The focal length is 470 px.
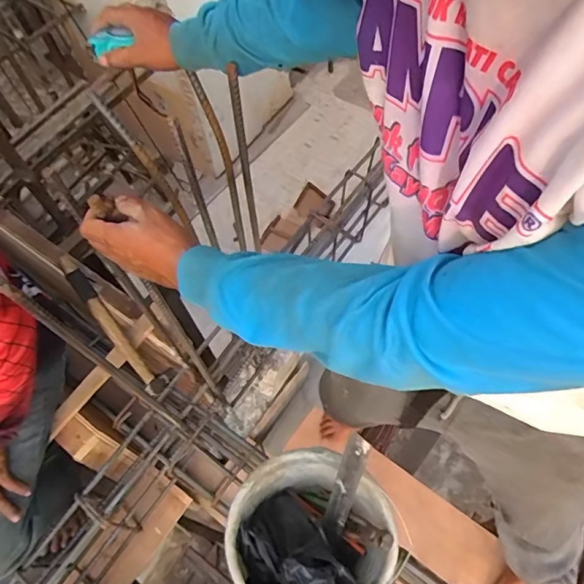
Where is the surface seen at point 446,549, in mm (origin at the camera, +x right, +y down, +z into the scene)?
(372, 619, 1137)

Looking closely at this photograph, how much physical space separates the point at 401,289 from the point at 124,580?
43.05 inches

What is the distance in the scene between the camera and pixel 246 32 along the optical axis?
22.27 inches

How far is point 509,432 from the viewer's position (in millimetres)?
539

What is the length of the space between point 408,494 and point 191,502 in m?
0.531

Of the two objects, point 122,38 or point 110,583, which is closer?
point 122,38

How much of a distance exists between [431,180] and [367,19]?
11.2 cm

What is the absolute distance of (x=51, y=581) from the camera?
3.217ft

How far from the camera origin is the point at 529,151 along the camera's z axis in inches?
8.20

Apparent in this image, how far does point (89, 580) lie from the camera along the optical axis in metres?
1.024

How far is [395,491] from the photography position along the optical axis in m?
1.190

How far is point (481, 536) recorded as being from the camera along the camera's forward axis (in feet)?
3.552

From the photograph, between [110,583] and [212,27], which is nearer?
[212,27]

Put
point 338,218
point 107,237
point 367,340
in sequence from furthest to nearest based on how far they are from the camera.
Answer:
point 338,218 > point 107,237 > point 367,340

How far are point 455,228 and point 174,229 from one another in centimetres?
29.2

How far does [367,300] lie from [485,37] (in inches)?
6.40

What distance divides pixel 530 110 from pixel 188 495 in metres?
1.153

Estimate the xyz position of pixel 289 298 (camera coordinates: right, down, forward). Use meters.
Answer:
(-0.002, 0.005, 0.361)

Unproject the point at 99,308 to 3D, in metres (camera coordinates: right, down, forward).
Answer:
(-0.388, 0.034, 0.955)

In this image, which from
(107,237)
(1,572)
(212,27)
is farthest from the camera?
(1,572)

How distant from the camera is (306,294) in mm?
351

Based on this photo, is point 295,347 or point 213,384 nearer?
point 295,347

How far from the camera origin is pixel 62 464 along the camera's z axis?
3.834ft
